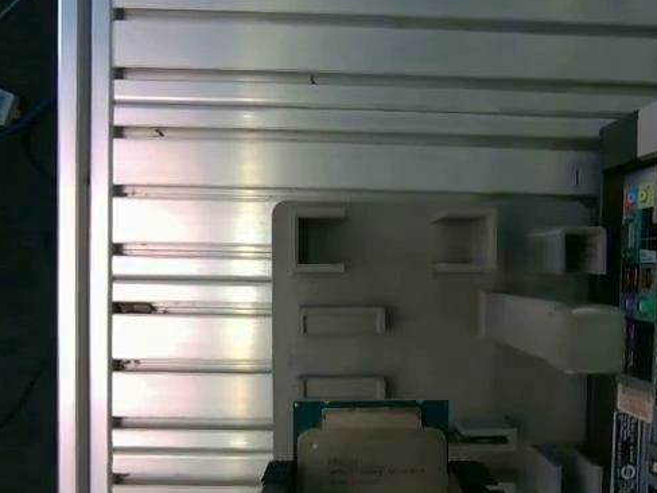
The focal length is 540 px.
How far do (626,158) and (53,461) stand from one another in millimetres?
1255

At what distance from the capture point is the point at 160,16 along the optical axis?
0.372 metres

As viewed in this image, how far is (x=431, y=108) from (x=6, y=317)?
1.114 metres

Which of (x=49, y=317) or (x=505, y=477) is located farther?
(x=49, y=317)

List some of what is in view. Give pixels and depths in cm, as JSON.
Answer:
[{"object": "cpu", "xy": [369, 492], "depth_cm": 14.6}, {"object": "grey fixture", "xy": [422, 297], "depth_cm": 35.9}]

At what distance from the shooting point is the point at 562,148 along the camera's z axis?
14.65 inches

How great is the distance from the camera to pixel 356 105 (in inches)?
14.65

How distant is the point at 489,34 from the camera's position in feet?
1.224

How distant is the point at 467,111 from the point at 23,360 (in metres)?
1.132

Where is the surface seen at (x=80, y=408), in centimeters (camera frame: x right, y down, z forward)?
(-17.0, 11.1, 36.0)

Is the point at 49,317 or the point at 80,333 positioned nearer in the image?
the point at 80,333

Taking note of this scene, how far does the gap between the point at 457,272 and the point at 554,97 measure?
14.0cm

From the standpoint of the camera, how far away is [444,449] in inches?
5.79

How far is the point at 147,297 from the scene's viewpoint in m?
0.364

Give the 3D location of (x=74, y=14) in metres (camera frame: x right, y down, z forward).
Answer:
(-0.169, -0.154, 0.365)

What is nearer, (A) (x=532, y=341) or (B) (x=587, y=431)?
(A) (x=532, y=341)

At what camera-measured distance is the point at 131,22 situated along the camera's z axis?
369 mm

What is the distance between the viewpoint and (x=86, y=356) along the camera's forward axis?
36.5 cm
